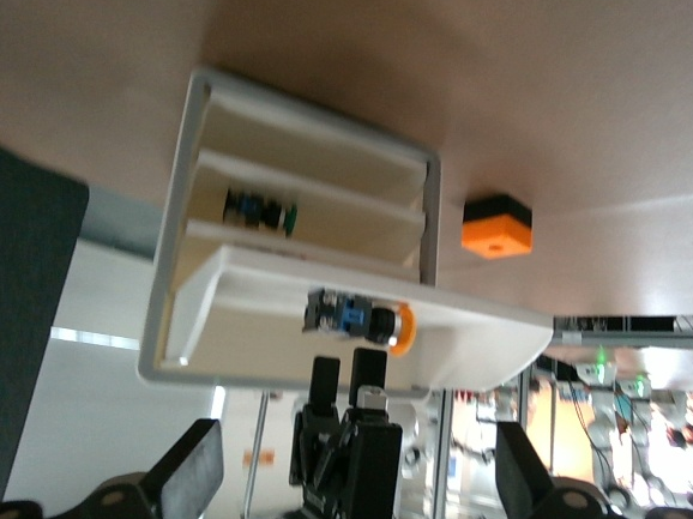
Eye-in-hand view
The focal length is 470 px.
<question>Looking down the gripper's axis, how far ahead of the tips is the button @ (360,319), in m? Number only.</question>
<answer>0.164</answer>
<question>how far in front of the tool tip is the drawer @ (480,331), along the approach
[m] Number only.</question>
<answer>0.285</answer>
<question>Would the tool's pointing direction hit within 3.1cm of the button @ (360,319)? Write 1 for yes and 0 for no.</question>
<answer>1</answer>
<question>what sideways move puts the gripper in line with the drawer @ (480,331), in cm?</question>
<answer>right by 9.9</answer>
